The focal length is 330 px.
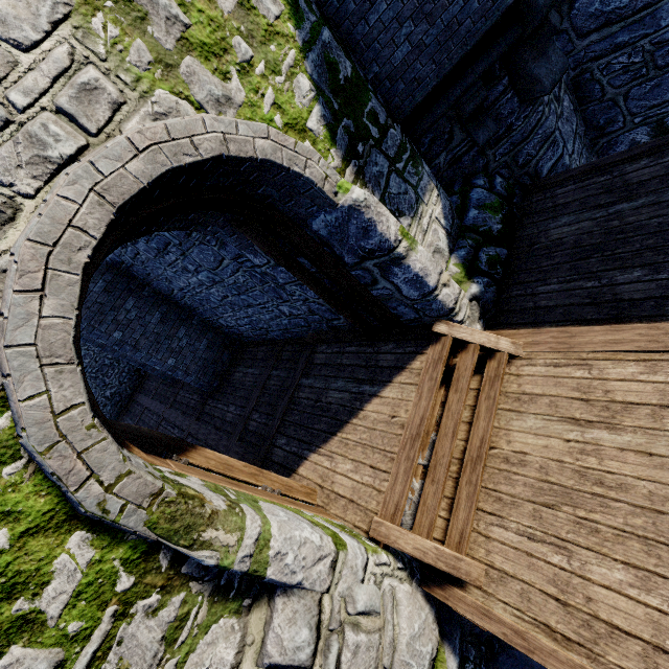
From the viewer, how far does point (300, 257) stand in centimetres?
444

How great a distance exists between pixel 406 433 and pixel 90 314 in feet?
27.5

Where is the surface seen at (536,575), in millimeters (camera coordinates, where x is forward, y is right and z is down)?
(2992, 1809, 2155)

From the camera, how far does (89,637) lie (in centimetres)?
202

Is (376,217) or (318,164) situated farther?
(376,217)

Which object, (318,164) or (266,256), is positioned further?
(266,256)

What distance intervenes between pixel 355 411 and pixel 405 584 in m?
2.07

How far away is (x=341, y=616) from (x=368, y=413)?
7.38 feet

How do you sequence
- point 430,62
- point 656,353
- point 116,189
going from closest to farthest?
point 116,189, point 656,353, point 430,62

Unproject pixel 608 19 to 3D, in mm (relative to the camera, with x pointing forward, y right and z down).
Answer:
(5398, 4428, -5086)

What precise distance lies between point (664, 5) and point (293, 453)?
8906mm

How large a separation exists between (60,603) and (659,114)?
10387 mm

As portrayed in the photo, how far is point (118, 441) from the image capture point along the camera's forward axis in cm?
264

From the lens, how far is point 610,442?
312 cm

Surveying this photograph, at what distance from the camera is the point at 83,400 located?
1942mm

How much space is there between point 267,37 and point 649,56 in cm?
673

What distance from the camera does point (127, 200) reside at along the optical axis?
214 centimetres

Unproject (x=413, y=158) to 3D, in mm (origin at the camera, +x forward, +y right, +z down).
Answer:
(4320, 1019, -2275)

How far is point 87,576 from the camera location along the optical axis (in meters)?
2.02

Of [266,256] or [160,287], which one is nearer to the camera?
[266,256]

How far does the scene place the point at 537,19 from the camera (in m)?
4.00

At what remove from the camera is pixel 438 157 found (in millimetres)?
5230

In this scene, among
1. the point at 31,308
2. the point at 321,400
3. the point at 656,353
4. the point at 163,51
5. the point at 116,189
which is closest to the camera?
the point at 31,308
